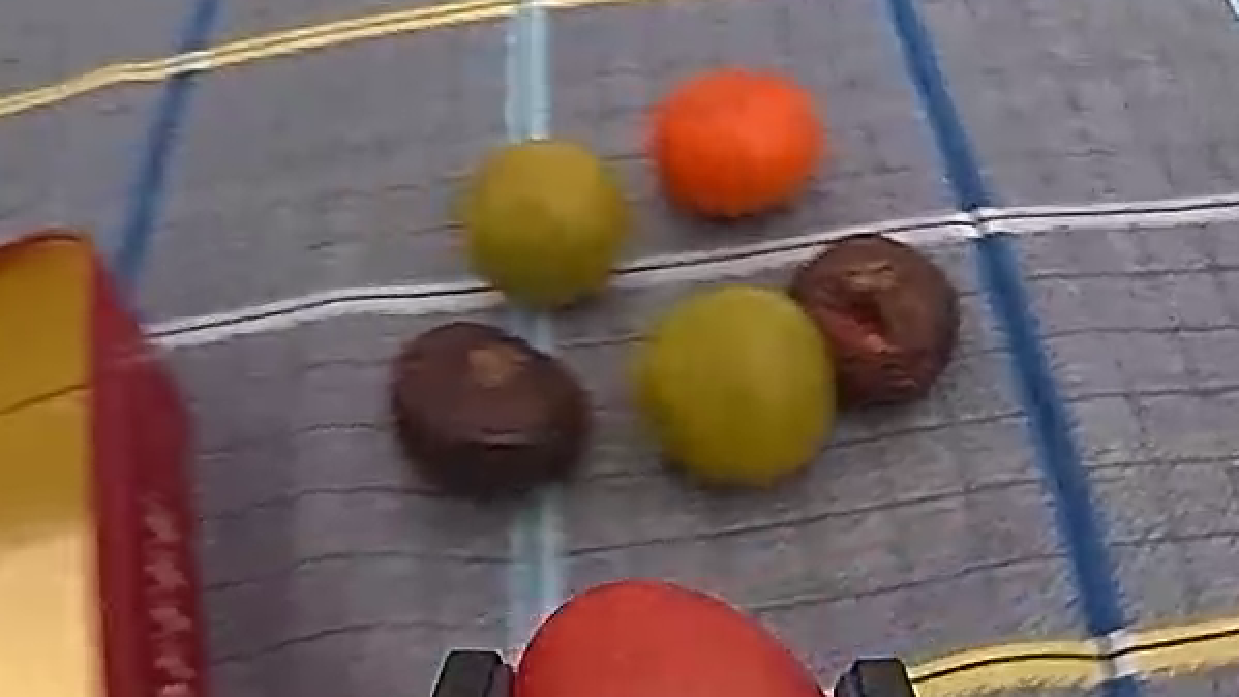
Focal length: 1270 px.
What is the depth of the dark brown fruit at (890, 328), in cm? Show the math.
Actual size ≈ 3.5 cm
Edges: (848, 238), (922, 395)
Apparent size = √((922 − 848)² + (395 − 238)²) = 174 px
Depth = focal length × actual size ÷ apparent size = 1270 × 3.5 ÷ 174 = 25.5 cm
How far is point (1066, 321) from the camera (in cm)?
26.4
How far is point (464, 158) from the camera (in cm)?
31.5
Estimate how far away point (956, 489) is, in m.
0.24
